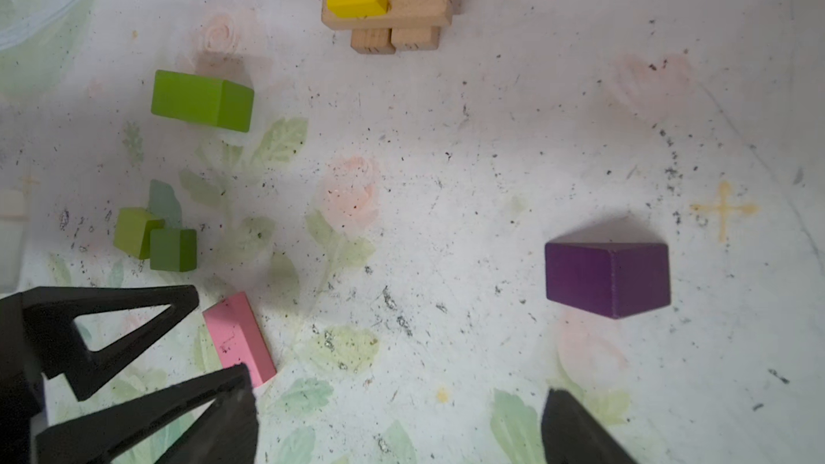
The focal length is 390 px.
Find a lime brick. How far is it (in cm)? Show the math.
Position in the image: (202, 100)
Opposite edges: (153, 91), (251, 109)
Apparent size = √((251 − 153)² + (109 − 91)²) = 100 px
Actual size ≈ 6.7 cm
Distance from the camera = focal length × actual size / apparent size = 390 × 6.7 / 100 = 26.1 cm
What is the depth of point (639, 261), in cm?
18.1
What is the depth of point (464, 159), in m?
0.23
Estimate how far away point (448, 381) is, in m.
0.23
